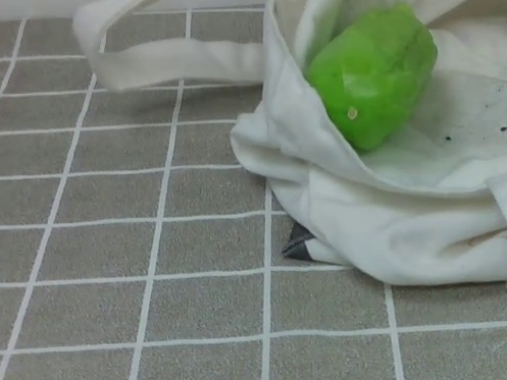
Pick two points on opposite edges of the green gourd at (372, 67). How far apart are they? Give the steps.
True span ≈ 4.3 cm
Edge pixels: (343, 30), (411, 116)
Span in pixels = sqrt((411 - 343)^2 + (116 - 30)^2) = 110 px
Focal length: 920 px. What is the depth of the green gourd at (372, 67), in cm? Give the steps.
Depth = focal length * true span / span in pixels = 920 * 4.3 / 110 = 36.0 cm
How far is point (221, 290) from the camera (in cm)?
34.1
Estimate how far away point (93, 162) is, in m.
0.406
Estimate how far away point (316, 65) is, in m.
0.348
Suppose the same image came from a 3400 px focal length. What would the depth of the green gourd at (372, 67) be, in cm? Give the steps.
Depth = focal length * true span / span in pixels = 3400 * 4.3 / 110 = 132.9 cm
